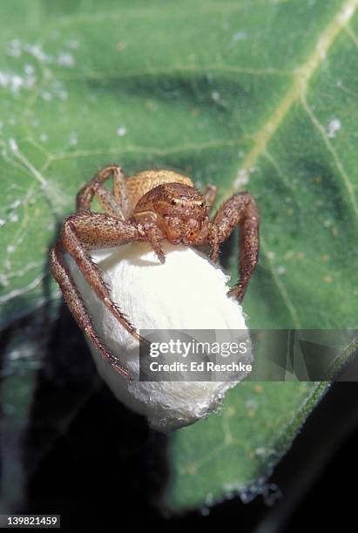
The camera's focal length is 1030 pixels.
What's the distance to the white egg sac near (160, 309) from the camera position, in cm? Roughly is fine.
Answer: About 5 centimetres
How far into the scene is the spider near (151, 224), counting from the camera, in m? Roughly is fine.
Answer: About 0.06 metres
